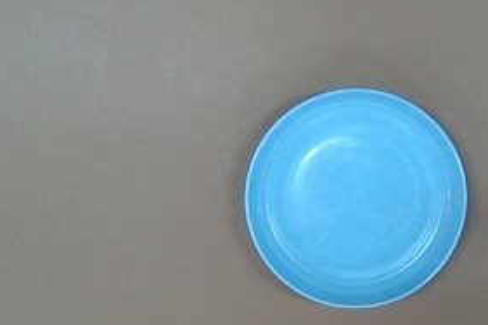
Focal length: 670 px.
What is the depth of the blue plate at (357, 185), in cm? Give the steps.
Real span ≈ 20.1 cm
Opposite edges: (246, 197), (466, 197)
Apparent span = 466 - 246 = 220 px
Depth = focal length * real span / apparent span = 670 * 20.1 / 220 = 61.2 cm
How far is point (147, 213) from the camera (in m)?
0.631
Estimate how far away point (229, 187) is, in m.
0.630
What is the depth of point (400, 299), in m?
0.619
